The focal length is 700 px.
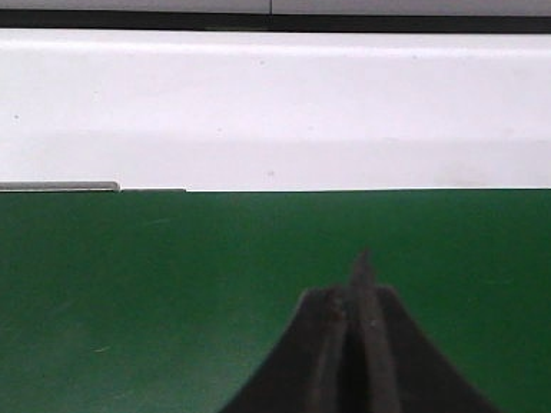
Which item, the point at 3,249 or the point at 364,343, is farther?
the point at 3,249

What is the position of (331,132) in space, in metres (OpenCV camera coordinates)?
(0.037, -0.049, 0.460)

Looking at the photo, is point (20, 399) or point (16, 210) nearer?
point (20, 399)

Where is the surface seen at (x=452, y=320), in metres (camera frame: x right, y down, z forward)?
(0.084, 0.054, 0.330)

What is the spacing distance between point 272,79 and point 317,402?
1.362ft

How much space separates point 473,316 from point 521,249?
4.6cm

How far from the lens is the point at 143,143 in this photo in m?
0.455

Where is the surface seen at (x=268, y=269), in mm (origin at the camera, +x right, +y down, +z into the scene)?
(-3, 30, 344)

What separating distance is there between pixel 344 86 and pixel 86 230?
20.7 centimetres

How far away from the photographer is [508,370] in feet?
1.044

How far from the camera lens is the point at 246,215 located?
356 mm

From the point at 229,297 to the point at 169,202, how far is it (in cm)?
6.0

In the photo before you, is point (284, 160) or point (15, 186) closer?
point (15, 186)

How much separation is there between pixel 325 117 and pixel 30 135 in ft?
0.611

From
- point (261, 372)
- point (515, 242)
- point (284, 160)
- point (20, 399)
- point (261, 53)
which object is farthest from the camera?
point (261, 53)

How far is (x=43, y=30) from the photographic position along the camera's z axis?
19.55 inches

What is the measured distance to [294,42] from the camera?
0.494 metres

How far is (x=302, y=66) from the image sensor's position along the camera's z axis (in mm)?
485

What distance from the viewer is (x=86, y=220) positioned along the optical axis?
0.357m

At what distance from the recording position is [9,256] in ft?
1.146

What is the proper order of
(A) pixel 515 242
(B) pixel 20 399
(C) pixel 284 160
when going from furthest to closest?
(C) pixel 284 160 > (A) pixel 515 242 > (B) pixel 20 399

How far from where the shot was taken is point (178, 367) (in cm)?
32.3

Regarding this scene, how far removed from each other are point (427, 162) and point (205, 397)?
0.216 metres
